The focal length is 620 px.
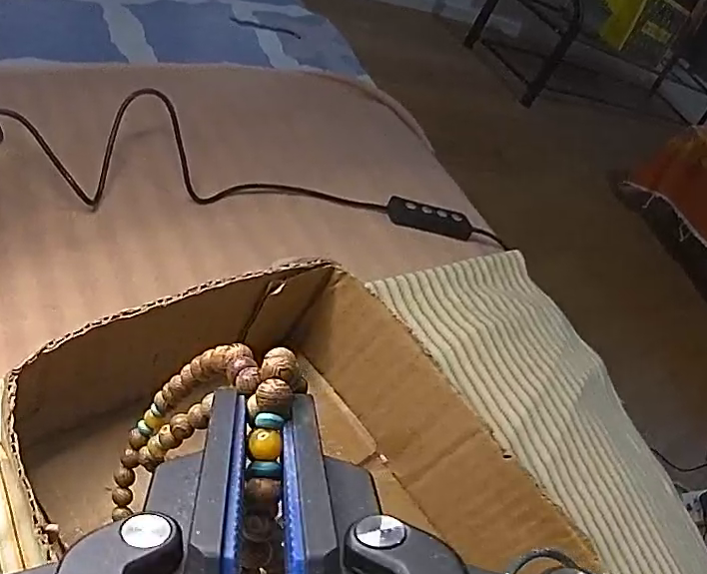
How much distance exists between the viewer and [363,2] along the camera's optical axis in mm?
1799

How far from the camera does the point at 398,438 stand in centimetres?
29.3

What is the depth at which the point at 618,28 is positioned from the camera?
1.850 m

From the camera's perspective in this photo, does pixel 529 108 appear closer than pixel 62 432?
No

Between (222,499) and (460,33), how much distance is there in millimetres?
2129

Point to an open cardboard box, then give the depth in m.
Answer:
(416, 384), 0.281 m

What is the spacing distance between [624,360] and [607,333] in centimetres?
6.5

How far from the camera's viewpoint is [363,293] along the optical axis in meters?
0.287

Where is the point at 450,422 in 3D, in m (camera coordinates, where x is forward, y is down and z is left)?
(0.274, 0.061, -0.045)

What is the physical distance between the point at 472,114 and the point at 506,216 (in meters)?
0.404

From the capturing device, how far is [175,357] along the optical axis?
25.9cm

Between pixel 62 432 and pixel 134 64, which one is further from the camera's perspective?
pixel 134 64

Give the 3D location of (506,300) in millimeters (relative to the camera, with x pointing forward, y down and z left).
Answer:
(435, 11, -111)

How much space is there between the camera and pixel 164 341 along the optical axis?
9.58 inches

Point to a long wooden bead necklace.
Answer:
(196, 394)

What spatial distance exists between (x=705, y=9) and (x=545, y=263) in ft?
5.286

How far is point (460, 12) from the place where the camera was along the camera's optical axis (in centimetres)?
207.3

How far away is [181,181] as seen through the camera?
1.245 ft
